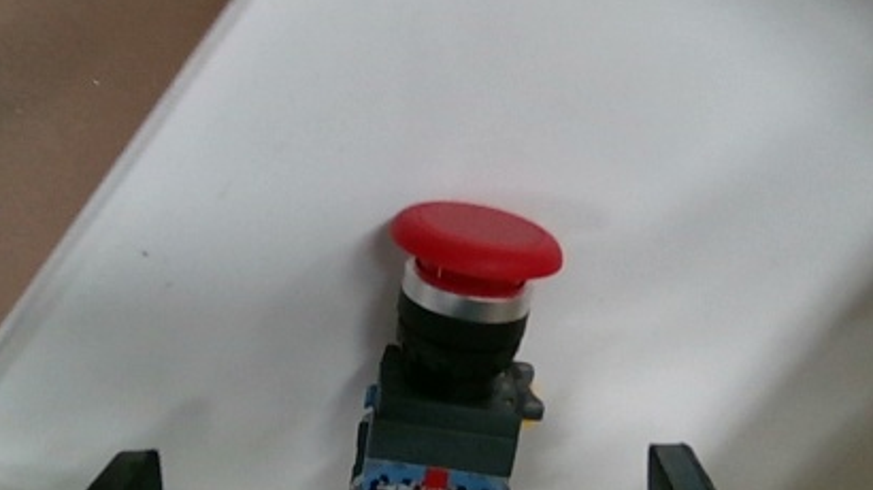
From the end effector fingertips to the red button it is 5 cm.
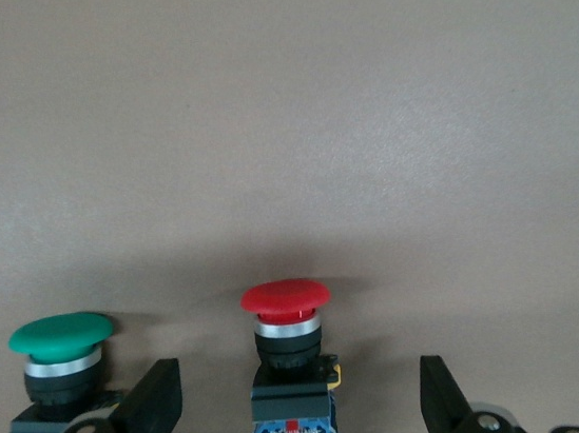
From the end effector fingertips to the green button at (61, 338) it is 10 cm.
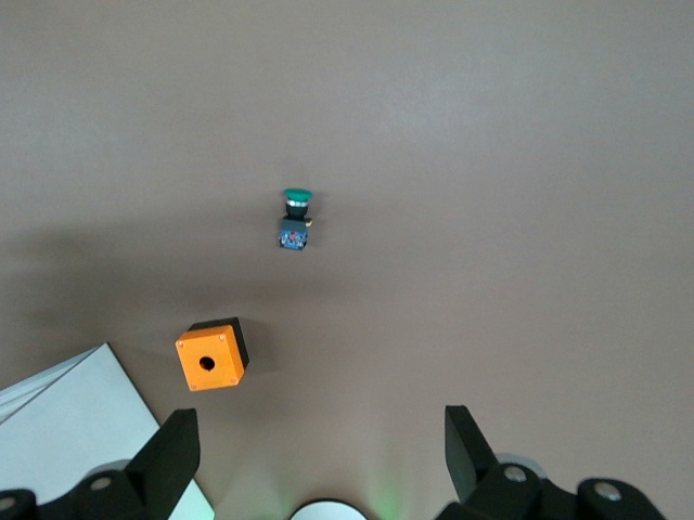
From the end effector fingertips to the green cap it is 42 cm.
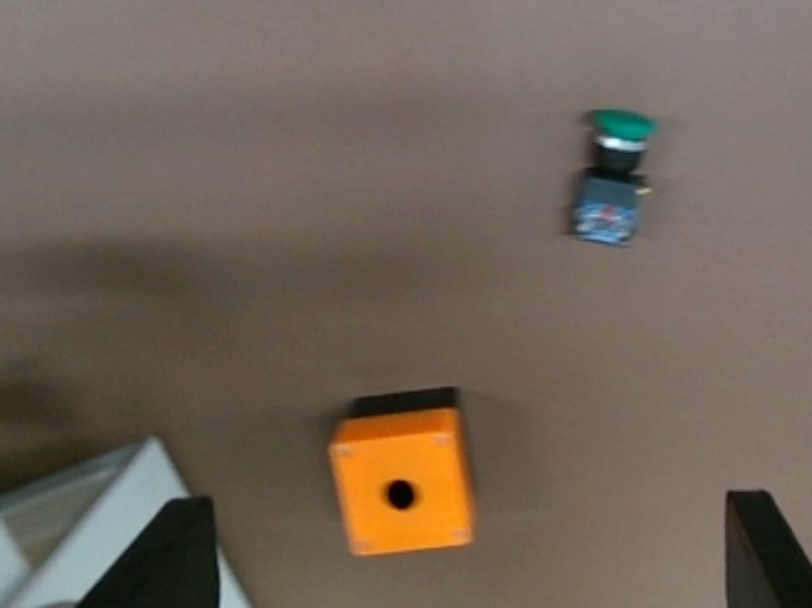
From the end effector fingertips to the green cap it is 37 cm.
